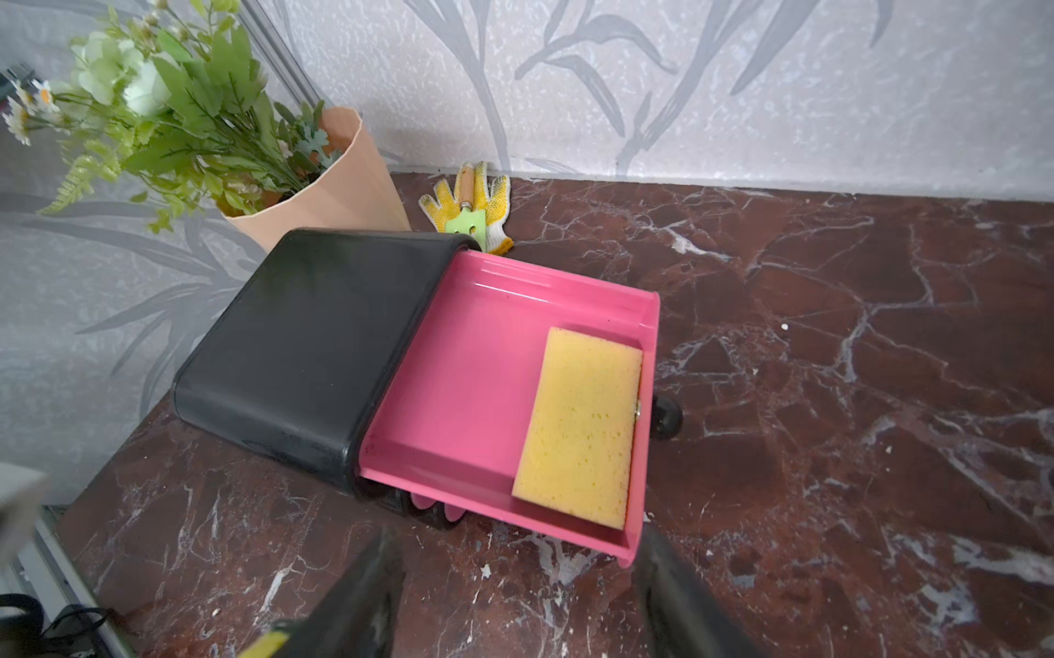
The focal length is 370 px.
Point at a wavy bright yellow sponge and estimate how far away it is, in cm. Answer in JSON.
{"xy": [572, 474], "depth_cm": 23.6}
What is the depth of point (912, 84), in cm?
36.0
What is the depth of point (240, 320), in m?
0.30
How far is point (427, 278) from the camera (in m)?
0.26
